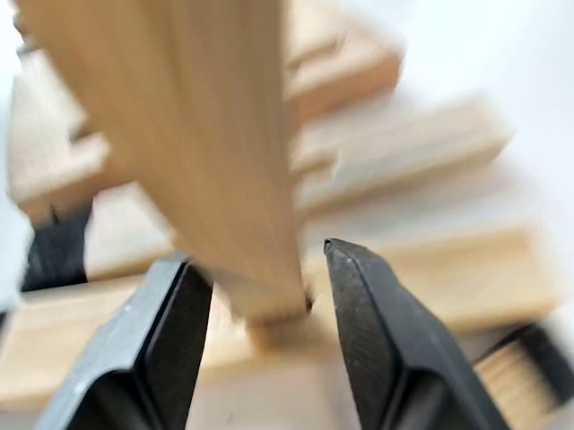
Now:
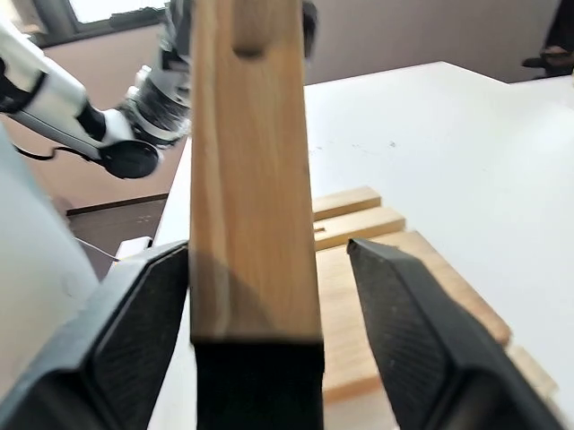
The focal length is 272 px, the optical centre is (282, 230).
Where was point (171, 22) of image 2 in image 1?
out of view
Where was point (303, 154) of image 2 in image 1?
moved
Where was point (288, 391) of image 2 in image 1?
moved
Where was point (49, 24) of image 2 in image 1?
out of view
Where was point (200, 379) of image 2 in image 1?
on the gripper
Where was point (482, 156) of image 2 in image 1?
out of view
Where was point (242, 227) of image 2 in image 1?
moved
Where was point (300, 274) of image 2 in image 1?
moved
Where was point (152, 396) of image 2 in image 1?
on the gripper
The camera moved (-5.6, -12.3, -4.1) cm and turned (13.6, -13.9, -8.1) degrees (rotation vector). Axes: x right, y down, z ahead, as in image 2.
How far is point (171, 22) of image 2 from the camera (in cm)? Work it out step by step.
Same point in image 1: out of view, so can't triangulate
Estimated depth: about 22.7 cm
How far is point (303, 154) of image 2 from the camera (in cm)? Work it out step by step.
Same point in image 1: it moved, so can't triangulate
Estimated depth: about 8.6 cm
